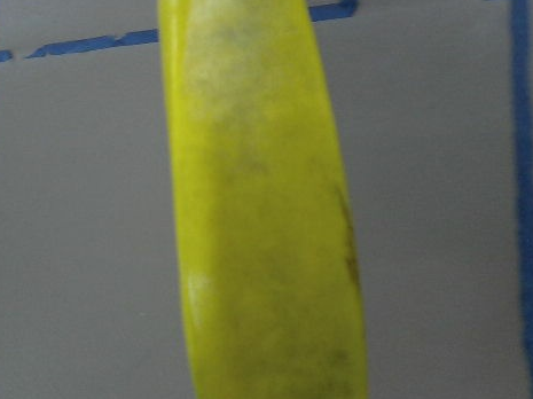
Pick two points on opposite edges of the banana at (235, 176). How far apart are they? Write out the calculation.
True size ≈ 3.9 cm
Opposite edges: (174, 182), (341, 167)
Size in the image = √((341 − 174)² + (182 − 167)²) = 168 px
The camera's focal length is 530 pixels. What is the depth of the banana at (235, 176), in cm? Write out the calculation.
Distance = focal length × true size ÷ size in the image = 530 × 3.9 ÷ 168 = 12.3 cm
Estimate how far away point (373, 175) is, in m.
0.313
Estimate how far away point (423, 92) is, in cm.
30.6
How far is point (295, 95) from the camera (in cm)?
12.0
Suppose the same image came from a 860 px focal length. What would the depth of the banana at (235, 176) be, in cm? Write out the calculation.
Distance = focal length × true size ÷ size in the image = 860 × 3.9 ÷ 168 = 20.0 cm
